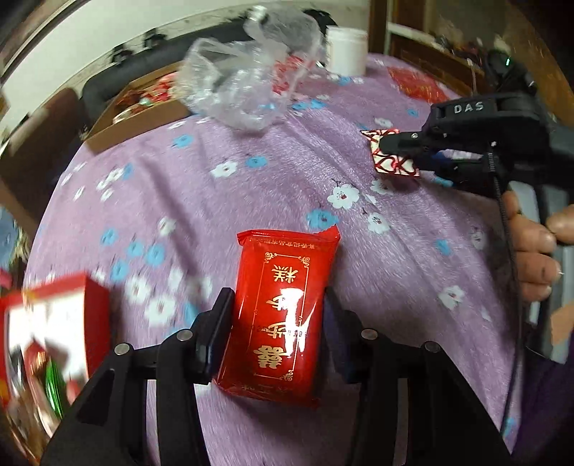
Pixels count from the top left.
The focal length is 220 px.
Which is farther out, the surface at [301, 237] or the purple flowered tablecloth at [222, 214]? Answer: The purple flowered tablecloth at [222, 214]
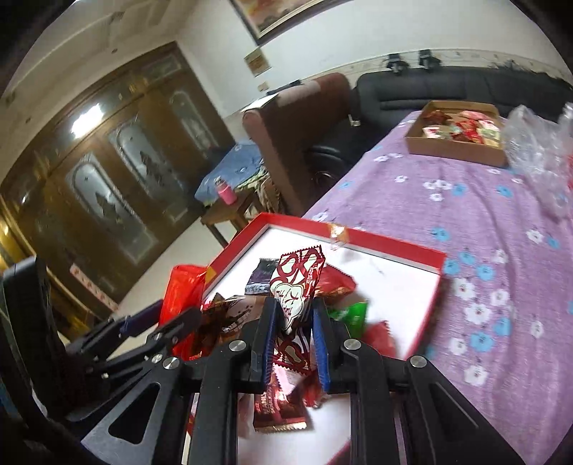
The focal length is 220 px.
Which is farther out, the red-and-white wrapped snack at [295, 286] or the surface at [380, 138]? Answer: The surface at [380, 138]
